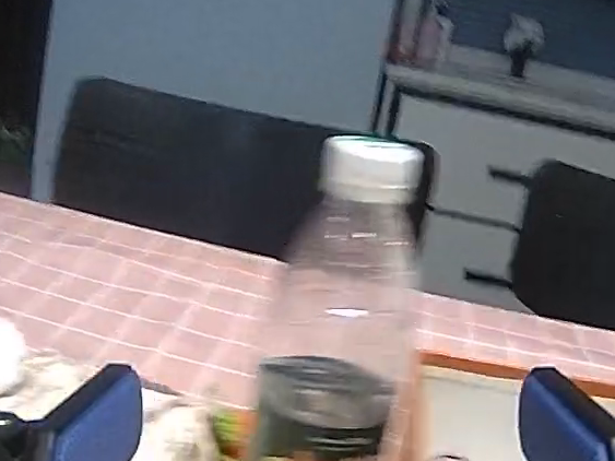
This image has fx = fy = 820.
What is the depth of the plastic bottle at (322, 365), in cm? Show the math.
Real span ≈ 6.0 cm
Endpoints: (262, 356), (409, 380)
Span in the image = √((409 - 262)² + (380 - 356)²) = 149 px
Distance from the camera = focal length · real span / span in the image = 820 · 6.0 / 149 = 33.0 cm
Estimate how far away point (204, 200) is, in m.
0.857
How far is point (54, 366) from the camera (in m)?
0.393
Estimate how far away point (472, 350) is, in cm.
68.1
